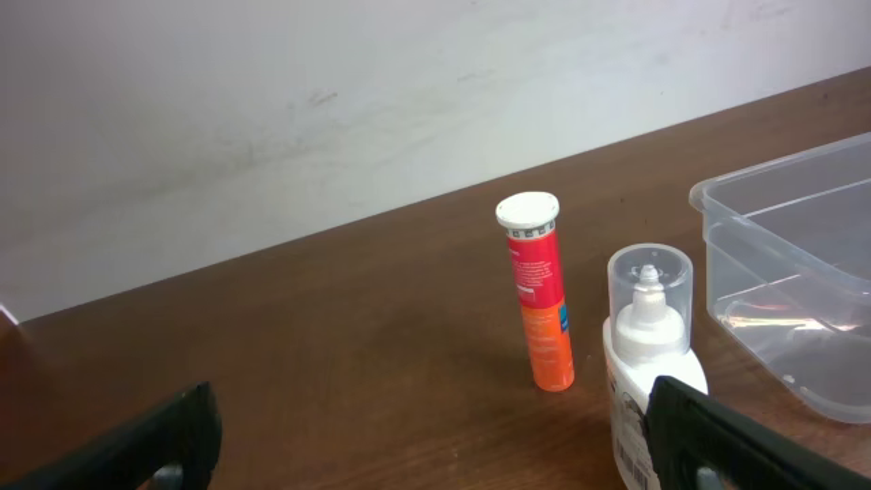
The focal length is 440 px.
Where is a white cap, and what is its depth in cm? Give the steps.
Position in the image: (527, 210)
Opposite edges: (496, 210), (558, 210)
Size in the image = 558 - 496 = 62 px
Real size ≈ 3.4 cm
Depth = focal length * real size / size in the image = 440 * 3.4 / 62 = 24.1 cm
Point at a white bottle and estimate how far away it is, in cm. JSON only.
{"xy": [648, 353], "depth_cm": 18.0}
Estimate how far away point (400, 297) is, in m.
0.445
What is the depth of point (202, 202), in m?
0.584
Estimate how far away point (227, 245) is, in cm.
61.8
